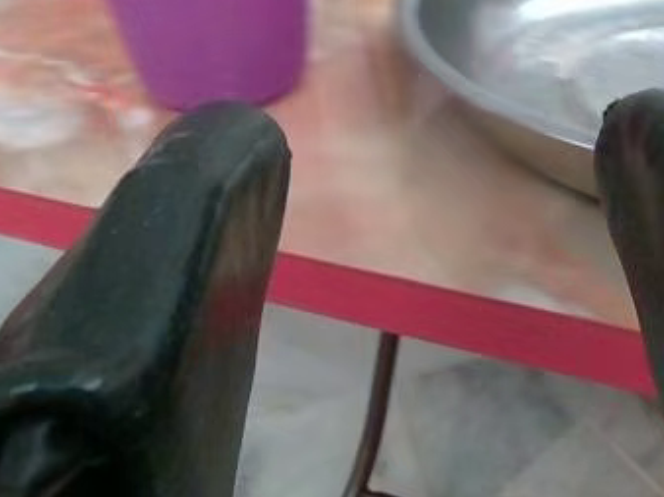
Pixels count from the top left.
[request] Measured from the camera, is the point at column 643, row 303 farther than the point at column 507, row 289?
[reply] nope
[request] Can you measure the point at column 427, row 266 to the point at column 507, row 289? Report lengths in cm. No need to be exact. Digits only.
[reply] 2
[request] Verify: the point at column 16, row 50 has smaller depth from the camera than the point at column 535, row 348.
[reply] nope
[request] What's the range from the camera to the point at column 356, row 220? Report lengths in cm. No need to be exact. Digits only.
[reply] 19
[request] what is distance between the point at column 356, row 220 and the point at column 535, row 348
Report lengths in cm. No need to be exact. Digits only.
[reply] 5
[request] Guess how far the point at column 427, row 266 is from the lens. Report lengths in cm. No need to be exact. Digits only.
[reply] 18
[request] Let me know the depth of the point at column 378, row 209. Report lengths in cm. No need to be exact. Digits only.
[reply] 20
